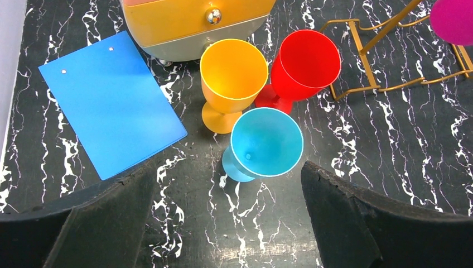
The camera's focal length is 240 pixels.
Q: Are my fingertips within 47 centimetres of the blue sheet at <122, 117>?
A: yes
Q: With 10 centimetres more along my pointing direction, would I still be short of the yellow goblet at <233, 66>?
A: yes
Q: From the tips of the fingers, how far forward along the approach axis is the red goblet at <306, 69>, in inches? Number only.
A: 9.2
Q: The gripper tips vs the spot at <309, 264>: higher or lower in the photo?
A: higher
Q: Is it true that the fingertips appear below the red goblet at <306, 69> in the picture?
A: yes
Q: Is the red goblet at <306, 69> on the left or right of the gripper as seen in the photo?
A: right
